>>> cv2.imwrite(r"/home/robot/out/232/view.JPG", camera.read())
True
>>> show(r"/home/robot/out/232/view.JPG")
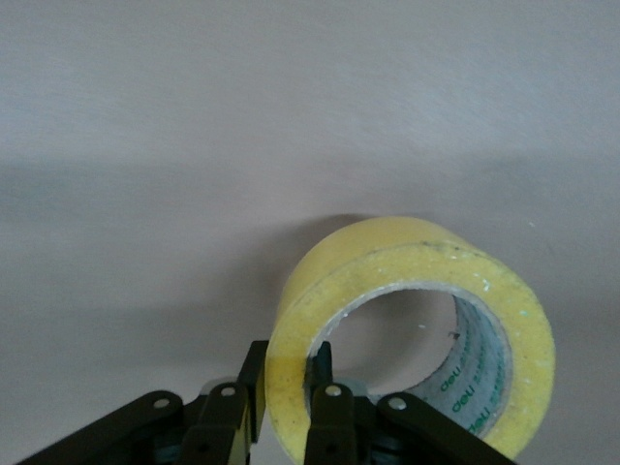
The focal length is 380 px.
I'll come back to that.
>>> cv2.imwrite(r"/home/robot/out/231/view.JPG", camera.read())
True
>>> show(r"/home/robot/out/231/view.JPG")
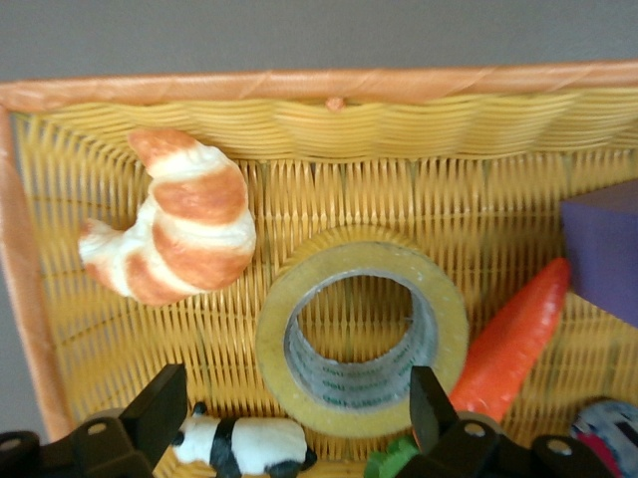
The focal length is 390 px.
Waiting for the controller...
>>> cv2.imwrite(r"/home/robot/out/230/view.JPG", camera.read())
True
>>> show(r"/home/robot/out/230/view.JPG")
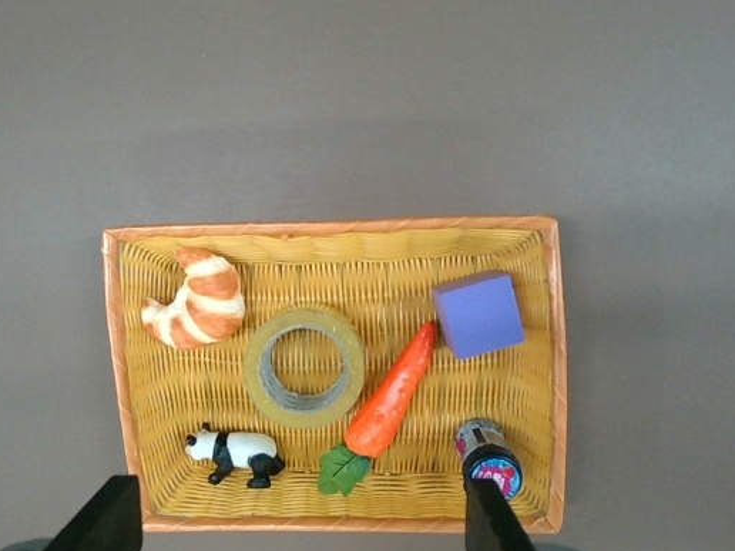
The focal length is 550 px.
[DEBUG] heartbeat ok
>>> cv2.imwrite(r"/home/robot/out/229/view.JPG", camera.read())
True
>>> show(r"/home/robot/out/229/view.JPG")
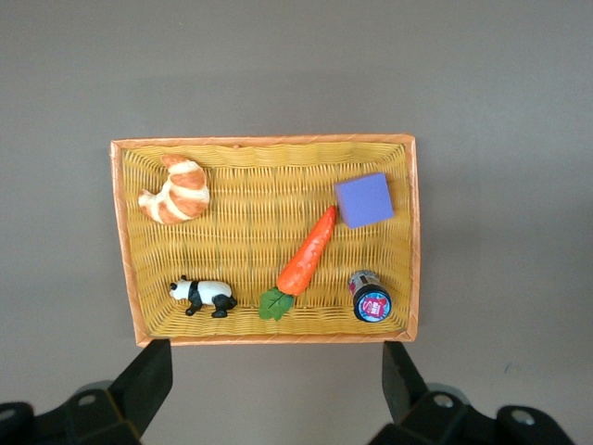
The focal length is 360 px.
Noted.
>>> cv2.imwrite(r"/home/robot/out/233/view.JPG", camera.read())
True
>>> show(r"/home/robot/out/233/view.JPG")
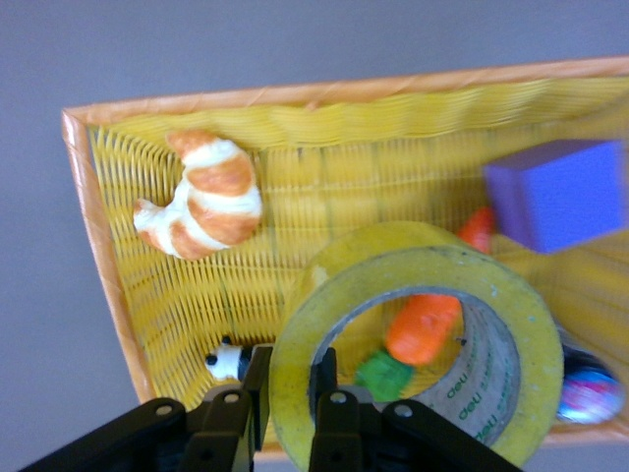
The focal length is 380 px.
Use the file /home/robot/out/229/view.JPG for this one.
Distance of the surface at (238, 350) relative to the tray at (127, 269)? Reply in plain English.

It's about 21.5 centimetres.

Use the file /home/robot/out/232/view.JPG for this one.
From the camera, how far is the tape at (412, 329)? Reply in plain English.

21.6 centimetres.

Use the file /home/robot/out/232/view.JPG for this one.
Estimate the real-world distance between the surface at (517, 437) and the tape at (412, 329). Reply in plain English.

Around 7.7 centimetres.

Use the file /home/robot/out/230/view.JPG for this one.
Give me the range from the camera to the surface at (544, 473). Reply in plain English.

49.7 centimetres, roughly.

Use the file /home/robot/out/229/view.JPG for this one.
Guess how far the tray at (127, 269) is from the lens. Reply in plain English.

Somewhere near 47.9 centimetres.

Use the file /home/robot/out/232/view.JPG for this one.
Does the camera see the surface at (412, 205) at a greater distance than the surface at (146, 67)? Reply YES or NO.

YES.

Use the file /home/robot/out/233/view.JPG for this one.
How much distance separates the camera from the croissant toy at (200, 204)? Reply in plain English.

Close to 26.8 centimetres.

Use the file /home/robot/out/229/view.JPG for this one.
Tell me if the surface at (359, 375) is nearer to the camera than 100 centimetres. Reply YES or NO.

YES.

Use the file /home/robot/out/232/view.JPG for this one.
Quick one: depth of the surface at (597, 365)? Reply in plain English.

24.3 centimetres or so.

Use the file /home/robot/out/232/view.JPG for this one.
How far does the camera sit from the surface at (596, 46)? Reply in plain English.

About 19.7 centimetres.

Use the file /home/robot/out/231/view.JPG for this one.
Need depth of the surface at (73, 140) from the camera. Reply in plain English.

Close to 19.8 centimetres.

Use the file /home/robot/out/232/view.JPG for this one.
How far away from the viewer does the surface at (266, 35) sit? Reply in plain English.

The depth is 17.7 centimetres.

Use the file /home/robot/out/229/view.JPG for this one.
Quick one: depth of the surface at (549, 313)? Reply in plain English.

Maybe 56.6 centimetres.

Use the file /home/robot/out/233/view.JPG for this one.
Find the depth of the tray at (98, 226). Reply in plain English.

26.3 centimetres or so.

